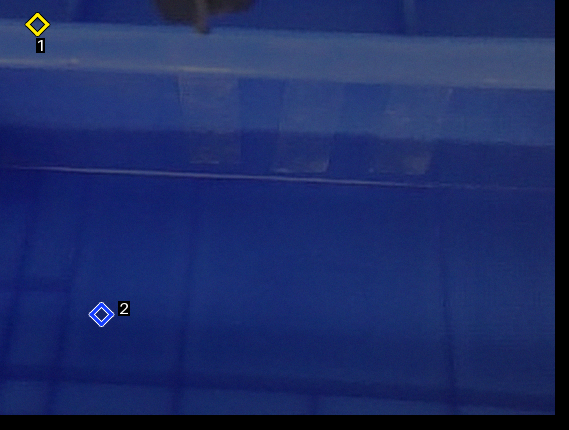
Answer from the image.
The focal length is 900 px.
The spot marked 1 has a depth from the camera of 18 centimeters.
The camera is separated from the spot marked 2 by 48 centimeters.
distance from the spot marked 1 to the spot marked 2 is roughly 32 centimeters
